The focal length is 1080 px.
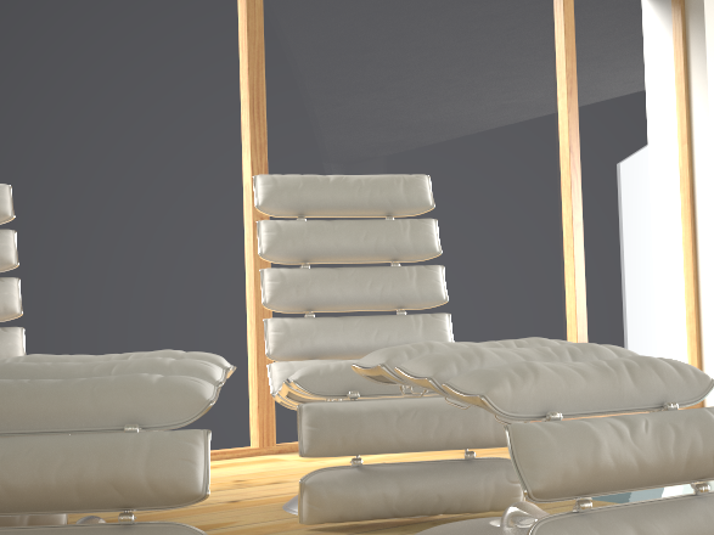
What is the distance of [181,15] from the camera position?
425 cm

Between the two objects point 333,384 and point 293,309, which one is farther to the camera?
point 293,309

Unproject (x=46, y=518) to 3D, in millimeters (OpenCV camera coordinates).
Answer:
(-743, 602, 2583)

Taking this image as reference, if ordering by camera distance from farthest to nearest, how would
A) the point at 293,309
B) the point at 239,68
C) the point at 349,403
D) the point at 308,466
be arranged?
the point at 239,68 → the point at 308,466 → the point at 293,309 → the point at 349,403

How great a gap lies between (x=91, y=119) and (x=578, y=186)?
2596 mm

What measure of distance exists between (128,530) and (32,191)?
7.45 feet

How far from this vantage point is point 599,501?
9.22 ft

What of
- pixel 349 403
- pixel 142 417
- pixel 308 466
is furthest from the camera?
pixel 308 466

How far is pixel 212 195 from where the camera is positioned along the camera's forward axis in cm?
426

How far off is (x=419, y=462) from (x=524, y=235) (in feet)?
9.32

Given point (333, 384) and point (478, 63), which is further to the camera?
point (478, 63)

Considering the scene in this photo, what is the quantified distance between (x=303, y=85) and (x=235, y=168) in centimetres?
51

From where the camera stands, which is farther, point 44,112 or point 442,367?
point 44,112

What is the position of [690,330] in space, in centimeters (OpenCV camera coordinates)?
(187, 35, 601)

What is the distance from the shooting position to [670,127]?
603 centimetres

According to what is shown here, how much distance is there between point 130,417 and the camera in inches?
75.6

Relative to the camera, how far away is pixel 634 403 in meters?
1.97

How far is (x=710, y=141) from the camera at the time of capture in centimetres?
599

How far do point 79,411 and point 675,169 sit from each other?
15.6 feet

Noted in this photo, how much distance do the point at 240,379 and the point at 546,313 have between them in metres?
1.77

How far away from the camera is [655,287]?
5847 mm

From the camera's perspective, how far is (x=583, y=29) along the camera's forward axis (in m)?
5.65

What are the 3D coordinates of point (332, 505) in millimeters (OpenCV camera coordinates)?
(-57, 554, 2501)
